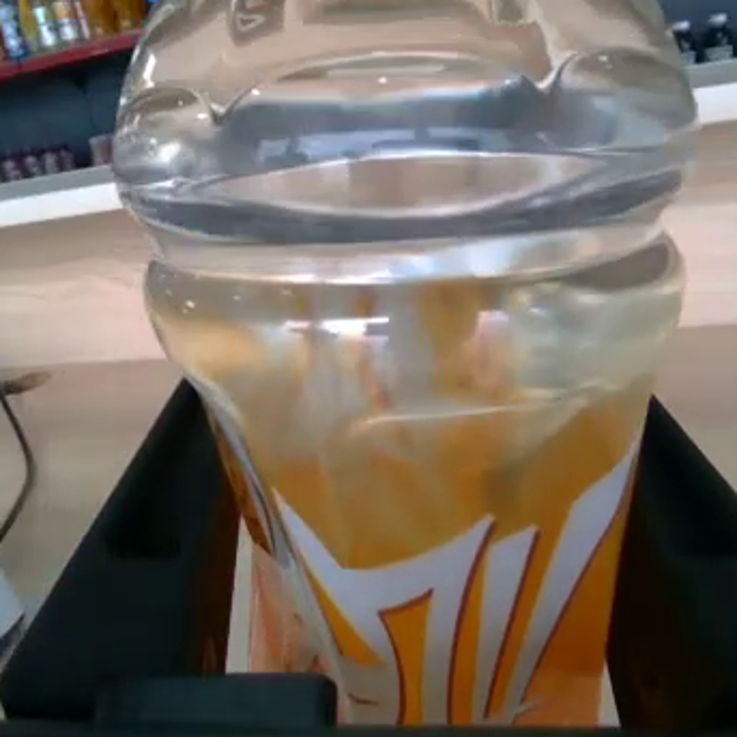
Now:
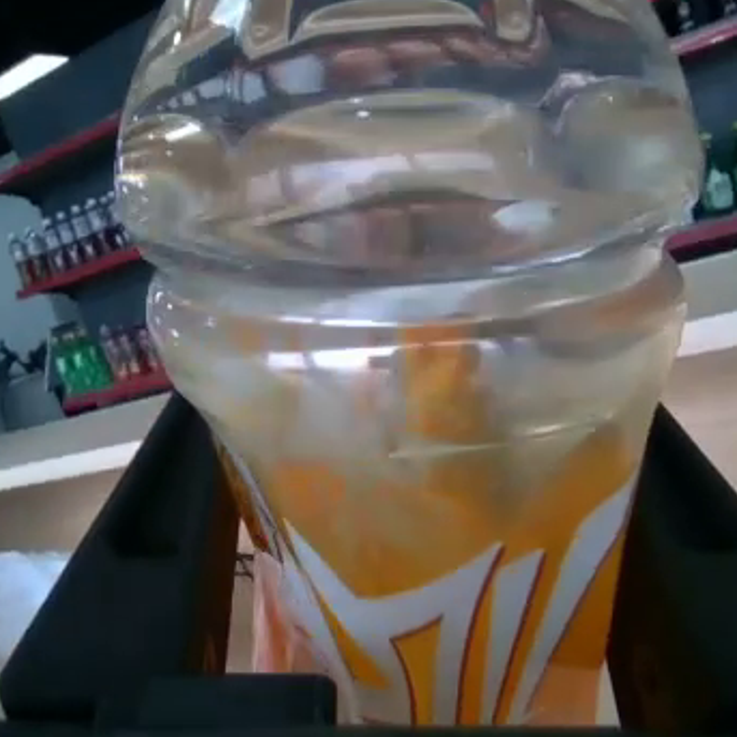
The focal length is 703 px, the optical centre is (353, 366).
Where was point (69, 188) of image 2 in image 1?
out of view
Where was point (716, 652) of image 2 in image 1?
on the gripper
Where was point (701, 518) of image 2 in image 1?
on the gripper
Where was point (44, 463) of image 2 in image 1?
out of view
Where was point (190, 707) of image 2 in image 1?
on the gripper
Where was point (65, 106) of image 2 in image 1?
out of view
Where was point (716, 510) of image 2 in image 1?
on the gripper
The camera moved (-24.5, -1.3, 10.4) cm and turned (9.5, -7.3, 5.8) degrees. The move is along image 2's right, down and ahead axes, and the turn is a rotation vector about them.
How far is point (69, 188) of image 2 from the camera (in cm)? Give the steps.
Match in image 1: out of view, so can't triangulate
Depth by eye ≈ 201.9 cm
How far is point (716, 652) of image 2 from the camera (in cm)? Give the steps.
Match in image 1: it moves with the camera, so can't triangulate
Depth by eye ≈ 6.6 cm
